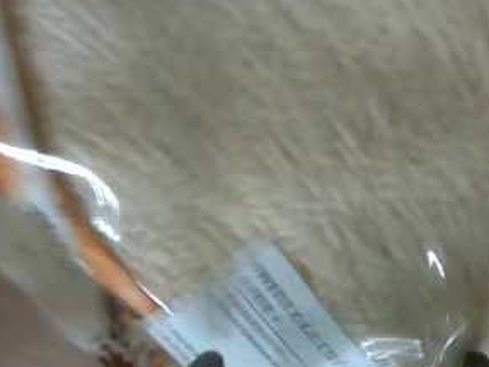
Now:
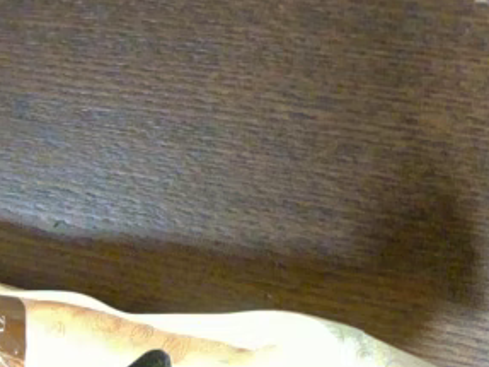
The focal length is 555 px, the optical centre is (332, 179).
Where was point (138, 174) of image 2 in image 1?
out of view
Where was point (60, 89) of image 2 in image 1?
out of view
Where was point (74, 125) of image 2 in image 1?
out of view
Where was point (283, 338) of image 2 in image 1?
out of view
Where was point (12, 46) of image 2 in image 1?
out of view
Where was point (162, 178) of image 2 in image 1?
out of view
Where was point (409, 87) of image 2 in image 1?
out of view
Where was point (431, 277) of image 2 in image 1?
out of view
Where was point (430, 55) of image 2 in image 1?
out of view
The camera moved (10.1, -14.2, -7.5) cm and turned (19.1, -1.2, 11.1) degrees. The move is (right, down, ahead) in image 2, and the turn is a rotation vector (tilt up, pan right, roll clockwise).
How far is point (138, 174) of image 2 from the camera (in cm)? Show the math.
In image 1: out of view, so can't triangulate
Estimated depth ≈ 12.3 cm
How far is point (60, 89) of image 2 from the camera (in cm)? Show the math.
In image 1: out of view, so can't triangulate
Estimated depth ≈ 12.3 cm
